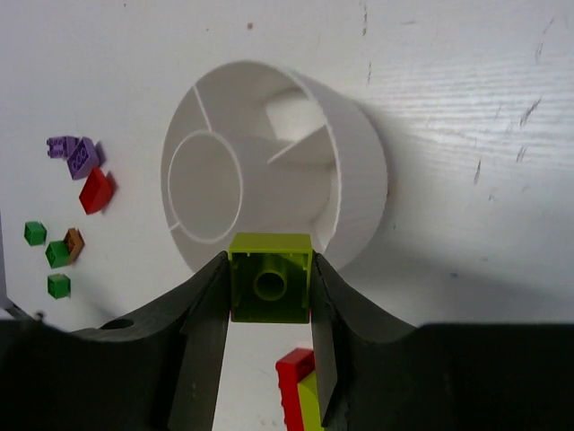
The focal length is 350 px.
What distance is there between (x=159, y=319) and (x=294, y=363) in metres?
0.235

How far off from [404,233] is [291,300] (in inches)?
5.74

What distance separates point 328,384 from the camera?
0.084 metres

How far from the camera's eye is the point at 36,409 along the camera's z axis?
36 mm

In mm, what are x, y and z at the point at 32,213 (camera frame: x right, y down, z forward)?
(-480, -14, 655)

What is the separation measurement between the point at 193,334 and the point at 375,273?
20.8 centimetres

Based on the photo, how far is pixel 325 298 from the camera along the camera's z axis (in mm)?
96

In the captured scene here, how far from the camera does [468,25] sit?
215 millimetres

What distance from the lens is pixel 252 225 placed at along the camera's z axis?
19.6 centimetres

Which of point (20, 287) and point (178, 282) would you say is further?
point (20, 287)

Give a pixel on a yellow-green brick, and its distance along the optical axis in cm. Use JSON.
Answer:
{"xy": [270, 289], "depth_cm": 13.6}

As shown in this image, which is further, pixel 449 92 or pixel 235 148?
pixel 449 92

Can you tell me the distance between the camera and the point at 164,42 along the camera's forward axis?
0.382 m

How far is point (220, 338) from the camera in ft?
0.379

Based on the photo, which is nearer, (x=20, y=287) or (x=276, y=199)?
(x=276, y=199)

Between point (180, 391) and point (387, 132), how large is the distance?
0.225 metres

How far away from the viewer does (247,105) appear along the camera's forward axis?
0.259 m

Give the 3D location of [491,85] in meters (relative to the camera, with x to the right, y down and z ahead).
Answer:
(0.124, -0.082, 0.211)
